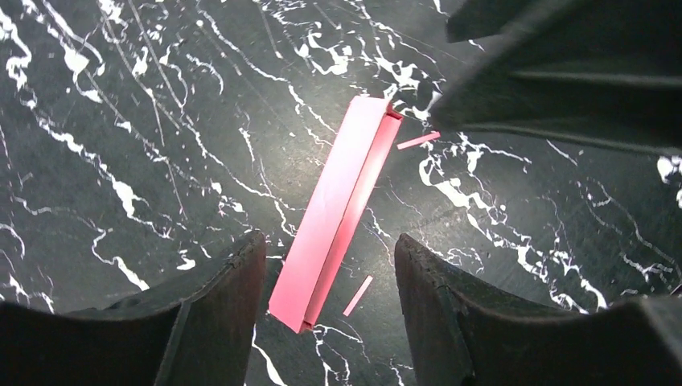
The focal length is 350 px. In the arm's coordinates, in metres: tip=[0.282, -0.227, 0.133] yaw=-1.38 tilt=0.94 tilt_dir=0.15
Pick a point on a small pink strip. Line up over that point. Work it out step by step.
Small pink strip: at (367, 279)
Where the gripper would land: (327, 235)
Offset right in the picture ≈ 0.034 m
Offset up in the picture ≈ -0.039 m
Picture right, in the arm's axes = (cos(yaw), sin(yaw)) = (cos(-1.38), sin(-1.38)) = (0.190, -0.982)
Picture up, in the arm's axes = (-sin(yaw), cos(yaw)) = (0.982, 0.190)
Move = offset right · picture right + offset up · picture up = 0.034 · (0.190, -0.982) + (-0.039) · (0.982, 0.190) = (-0.032, -0.041) m
Target = tip + move = (0.282, -0.227) + (-0.032, -0.041) = (0.250, -0.268) m
Length of the move = √((-0.032)² + (-0.041)²) = 0.052 m
Lined up already (within 0.02 m)? 0.052 ≥ 0.02, so no
